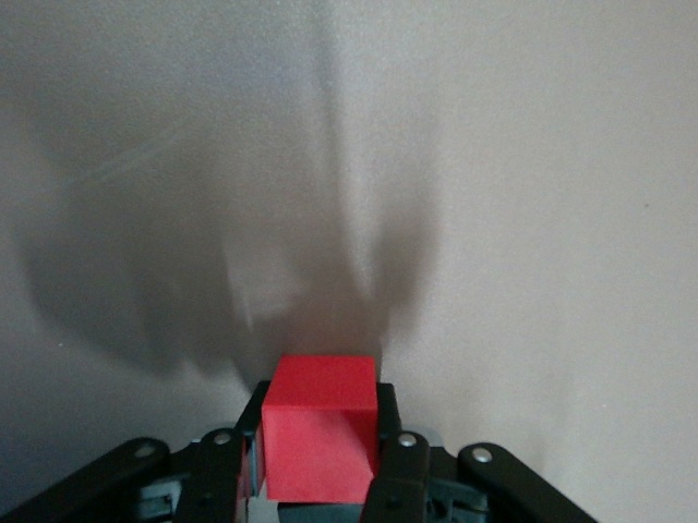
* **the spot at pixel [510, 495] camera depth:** 9.4 centimetres
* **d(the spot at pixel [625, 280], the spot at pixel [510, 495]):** 12.0 centimetres
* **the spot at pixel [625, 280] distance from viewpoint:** 17.3 centimetres
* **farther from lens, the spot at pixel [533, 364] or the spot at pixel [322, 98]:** the spot at pixel [533, 364]
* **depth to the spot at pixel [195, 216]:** 14.6 centimetres
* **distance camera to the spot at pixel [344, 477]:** 13.6 centimetres
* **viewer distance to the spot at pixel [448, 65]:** 14.1 centimetres
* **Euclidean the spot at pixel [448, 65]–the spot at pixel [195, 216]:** 10.0 centimetres
